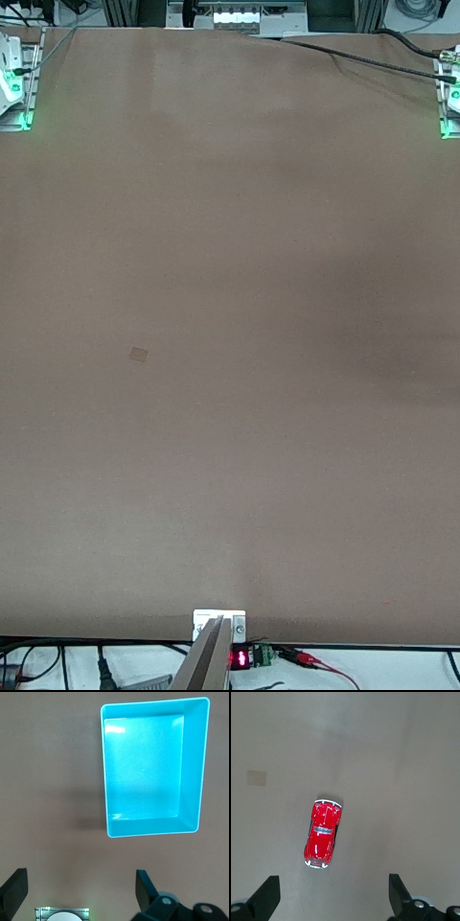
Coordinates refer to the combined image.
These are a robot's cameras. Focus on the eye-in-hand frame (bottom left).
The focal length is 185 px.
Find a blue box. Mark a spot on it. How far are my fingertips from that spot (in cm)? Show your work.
Where the fingertips would meet: at (83, 874), depth ≈ 16.4 cm
Blue box: at (192, 763), depth ≈ 48.0 cm
Forward = object depth - fingertip depth = 48.0 - 16.4 = 31.6 cm
Right of the fingertips ≈ 26.4 cm
Down from the fingertips ≈ -17.3 cm
Total distance = √(forward² + right² + down²) = √(31.6² + 26.4² + (-17.3)²) = 44.7 cm
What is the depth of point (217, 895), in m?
0.65
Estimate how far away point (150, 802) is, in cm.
56.2
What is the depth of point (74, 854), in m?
0.61
